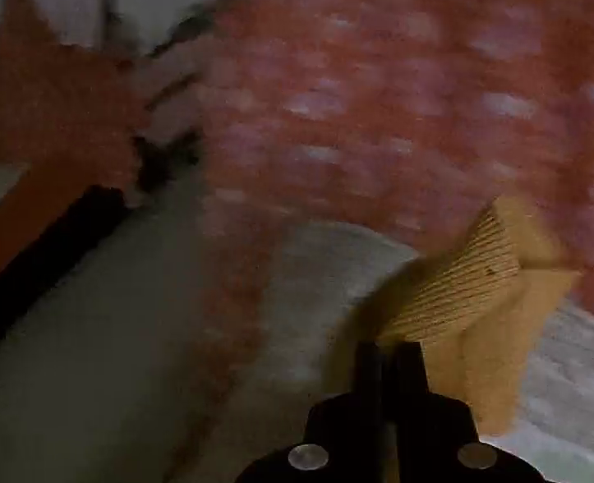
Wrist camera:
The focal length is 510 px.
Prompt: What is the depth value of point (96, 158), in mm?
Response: ~1446 mm.

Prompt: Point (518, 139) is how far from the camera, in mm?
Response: ~313 mm.

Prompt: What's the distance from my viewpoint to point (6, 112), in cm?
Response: ~136.1 cm.

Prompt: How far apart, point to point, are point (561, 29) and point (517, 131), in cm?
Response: ~7.7 cm.

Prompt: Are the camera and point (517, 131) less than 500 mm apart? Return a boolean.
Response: True

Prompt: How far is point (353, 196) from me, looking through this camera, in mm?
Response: ~419 mm.

